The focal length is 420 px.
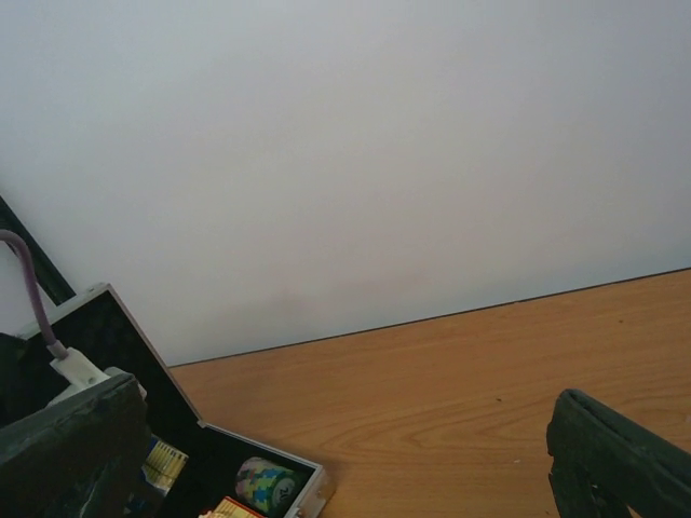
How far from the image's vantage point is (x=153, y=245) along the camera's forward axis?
678 millimetres

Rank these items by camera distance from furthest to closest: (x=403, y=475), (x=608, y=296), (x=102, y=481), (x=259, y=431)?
(x=259, y=431) > (x=608, y=296) > (x=403, y=475) > (x=102, y=481)

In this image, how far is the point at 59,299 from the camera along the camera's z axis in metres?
0.775

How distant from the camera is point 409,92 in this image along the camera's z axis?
0.463 metres

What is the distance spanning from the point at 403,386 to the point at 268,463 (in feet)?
0.545

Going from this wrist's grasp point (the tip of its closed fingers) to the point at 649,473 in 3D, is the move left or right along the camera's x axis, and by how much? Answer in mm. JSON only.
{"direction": "right", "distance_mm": 46}

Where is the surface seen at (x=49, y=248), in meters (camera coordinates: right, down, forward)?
(-0.535, -0.015, 0.756)

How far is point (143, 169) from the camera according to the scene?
61.1 cm

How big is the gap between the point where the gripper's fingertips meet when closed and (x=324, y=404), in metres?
0.435

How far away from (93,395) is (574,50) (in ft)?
1.571

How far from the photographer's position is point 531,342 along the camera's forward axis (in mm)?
451

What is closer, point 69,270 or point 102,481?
point 102,481

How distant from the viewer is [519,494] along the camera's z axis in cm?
31.6

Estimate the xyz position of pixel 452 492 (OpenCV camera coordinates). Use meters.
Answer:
(0.087, 0.191, 0.340)

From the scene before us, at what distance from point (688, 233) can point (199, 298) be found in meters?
0.676

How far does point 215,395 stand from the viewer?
2.060ft

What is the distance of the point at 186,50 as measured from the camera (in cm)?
50.7

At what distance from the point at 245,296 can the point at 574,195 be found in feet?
1.584

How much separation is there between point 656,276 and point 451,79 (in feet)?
1.023

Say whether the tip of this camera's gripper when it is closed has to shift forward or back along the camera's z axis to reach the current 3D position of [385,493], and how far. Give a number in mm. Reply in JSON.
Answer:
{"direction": "forward", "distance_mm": 268}

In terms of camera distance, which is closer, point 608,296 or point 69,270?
point 608,296

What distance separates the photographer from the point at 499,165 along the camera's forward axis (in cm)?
47.5

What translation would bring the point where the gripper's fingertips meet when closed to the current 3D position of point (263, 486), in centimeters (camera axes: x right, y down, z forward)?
(-7.3, 17.0, 27.5)

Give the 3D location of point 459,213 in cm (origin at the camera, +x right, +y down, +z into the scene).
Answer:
(13.9, -5.3, 51.4)

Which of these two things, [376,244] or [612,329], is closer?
[612,329]

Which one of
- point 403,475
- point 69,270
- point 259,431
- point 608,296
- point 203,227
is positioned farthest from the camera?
point 69,270

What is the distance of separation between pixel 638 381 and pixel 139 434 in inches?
15.82
